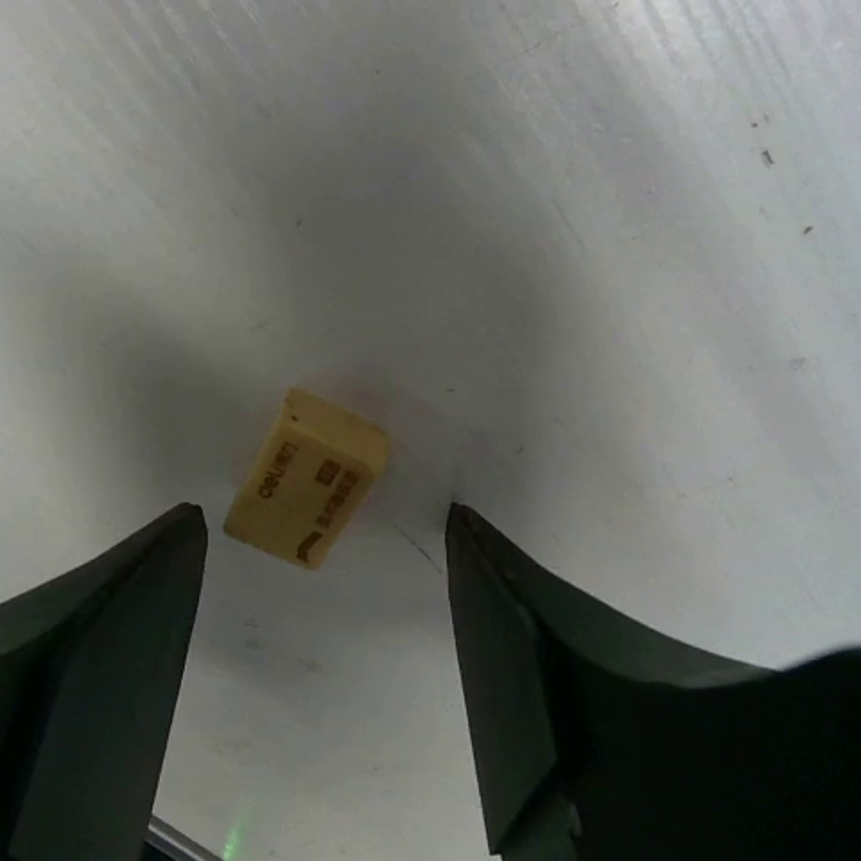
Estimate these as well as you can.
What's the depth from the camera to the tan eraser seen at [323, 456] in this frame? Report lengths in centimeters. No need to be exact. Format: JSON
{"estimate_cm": 13}
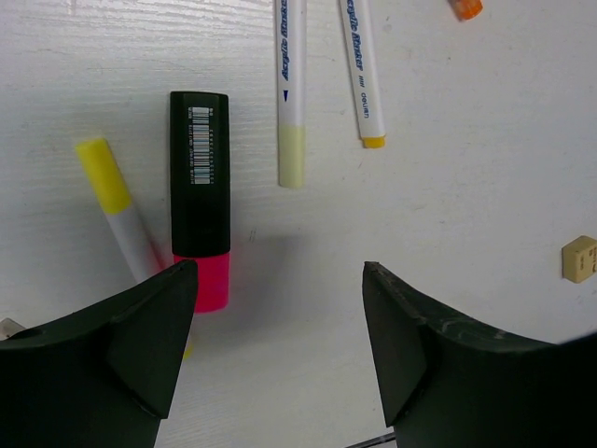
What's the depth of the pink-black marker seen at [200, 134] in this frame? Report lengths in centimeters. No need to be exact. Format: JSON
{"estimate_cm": 15}
